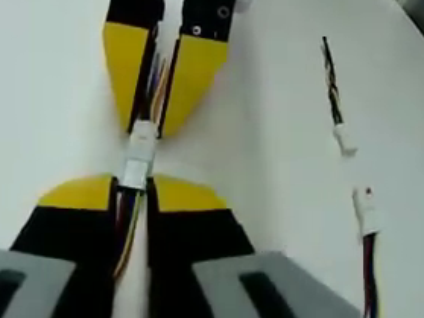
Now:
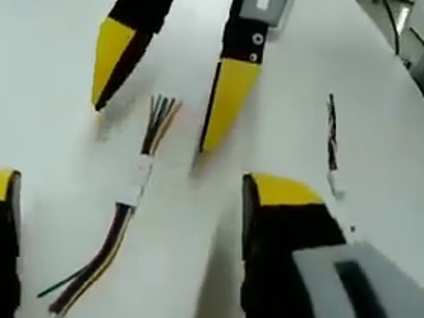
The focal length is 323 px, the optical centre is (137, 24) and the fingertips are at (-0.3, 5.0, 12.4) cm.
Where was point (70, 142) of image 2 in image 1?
[71, 124]
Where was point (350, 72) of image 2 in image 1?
[341, 11]
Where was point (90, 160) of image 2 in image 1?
[91, 141]
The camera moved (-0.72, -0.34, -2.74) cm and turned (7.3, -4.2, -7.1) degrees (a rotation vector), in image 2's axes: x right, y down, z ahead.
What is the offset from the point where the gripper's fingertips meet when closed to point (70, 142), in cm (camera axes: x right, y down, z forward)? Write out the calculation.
Same point in image 1: (71, 124)
Lens distortion: too large to triangulate
Depth ≈ 18.7 cm
Right of the camera ≈ -4.1 cm
Down from the camera ≈ 7.2 cm
Offset = (right, down, depth) − fingertips = (-4.1, 7.2, 18.7) − (-0.3, 5.0, 12.4) = (-3.8, 2.2, 6.3) cm
Between the fingers? no
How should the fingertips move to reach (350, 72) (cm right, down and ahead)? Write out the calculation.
Same point in image 1: (341, 11)
Lens distortion: too large to triangulate
Depth ≈ 26.0 cm
Right of the camera ≈ 20.5 cm
Down from the camera ≈ 4.6 cm
Offset = (right, down, depth) − fingertips = (20.5, 4.6, 26.0) − (-0.3, 5.0, 12.4) = (20.8, -0.4, 13.6) cm
Between the fingers? no
